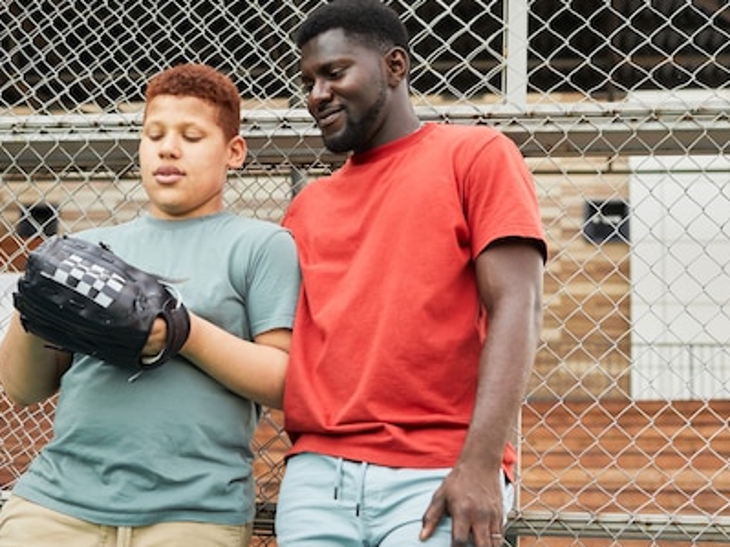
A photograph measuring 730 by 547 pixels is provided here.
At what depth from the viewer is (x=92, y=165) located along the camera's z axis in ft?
8.25

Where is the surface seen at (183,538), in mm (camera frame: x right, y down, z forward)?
(-335, 492, 1600)

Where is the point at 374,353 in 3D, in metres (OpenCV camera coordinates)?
(0.02, 0.15, 1.57)

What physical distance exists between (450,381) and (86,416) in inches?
28.4

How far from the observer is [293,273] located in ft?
5.82

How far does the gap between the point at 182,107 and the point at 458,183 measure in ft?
2.09

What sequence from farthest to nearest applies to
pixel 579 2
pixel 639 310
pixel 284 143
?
pixel 639 310
pixel 579 2
pixel 284 143

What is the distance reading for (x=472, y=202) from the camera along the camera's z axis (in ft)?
5.32

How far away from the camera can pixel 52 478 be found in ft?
5.55

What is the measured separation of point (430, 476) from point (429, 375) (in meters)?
0.18

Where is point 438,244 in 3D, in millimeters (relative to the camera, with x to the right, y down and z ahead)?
(137, -55, 1619)

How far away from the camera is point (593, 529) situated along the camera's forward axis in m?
1.94

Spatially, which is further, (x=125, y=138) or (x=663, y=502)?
(x=663, y=502)

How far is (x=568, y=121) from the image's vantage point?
2194mm

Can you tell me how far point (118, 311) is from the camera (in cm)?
150

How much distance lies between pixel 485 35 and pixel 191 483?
7933 millimetres

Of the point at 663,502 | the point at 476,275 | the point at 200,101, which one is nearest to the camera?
the point at 476,275

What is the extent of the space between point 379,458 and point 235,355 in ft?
1.15

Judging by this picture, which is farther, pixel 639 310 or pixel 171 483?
pixel 639 310

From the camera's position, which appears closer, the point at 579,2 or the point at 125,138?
the point at 125,138

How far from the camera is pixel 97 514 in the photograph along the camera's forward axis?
5.30 ft

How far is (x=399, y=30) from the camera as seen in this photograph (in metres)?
1.80

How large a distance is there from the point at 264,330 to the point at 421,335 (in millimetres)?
335
